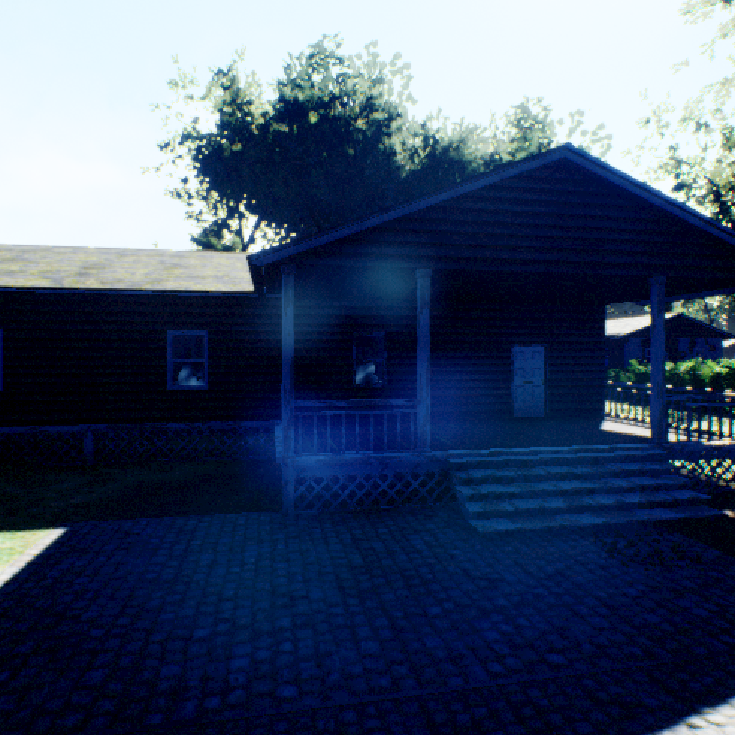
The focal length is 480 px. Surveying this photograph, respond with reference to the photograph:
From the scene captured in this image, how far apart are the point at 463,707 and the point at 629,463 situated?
23.0 ft

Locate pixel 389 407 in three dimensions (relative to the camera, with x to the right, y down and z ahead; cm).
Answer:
(61, 111, 1394)

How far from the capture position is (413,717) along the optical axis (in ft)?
12.7

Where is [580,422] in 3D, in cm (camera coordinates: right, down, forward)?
(603, 151, 1379)

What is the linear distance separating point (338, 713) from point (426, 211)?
762cm

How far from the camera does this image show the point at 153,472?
11.7 m

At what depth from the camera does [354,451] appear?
28.8 feet

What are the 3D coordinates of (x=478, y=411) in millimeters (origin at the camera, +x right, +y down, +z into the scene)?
(3326, 1287, 14500)

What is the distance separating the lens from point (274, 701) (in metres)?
4.03

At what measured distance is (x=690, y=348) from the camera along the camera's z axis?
44.7 m

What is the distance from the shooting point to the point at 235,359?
13.0 meters

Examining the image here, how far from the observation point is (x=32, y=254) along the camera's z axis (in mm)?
14759

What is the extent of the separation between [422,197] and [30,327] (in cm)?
1047

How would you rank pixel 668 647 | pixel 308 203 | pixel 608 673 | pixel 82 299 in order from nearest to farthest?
1. pixel 608 673
2. pixel 668 647
3. pixel 82 299
4. pixel 308 203

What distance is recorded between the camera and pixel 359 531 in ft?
25.9

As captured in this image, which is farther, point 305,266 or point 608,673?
point 305,266

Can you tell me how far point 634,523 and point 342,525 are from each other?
491 centimetres

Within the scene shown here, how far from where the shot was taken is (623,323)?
156ft

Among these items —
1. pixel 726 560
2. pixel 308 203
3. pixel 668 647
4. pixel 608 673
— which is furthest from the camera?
pixel 308 203

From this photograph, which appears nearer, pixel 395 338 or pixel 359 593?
pixel 359 593

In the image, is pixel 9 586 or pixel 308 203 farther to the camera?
pixel 308 203

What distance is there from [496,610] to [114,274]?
12201 mm

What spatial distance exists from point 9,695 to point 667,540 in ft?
27.8
